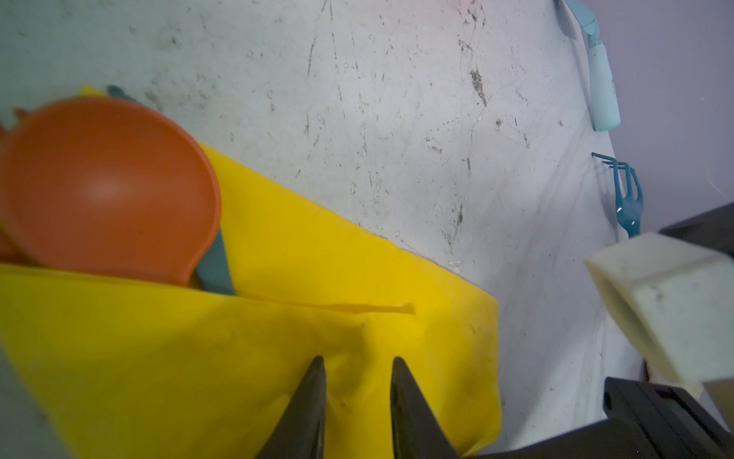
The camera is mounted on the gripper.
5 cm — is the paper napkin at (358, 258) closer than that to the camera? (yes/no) no
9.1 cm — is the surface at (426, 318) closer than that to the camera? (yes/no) no
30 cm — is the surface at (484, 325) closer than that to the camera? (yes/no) yes
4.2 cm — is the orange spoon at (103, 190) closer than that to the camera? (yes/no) no
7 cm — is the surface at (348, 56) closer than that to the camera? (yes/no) no
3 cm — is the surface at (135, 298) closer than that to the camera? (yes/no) no
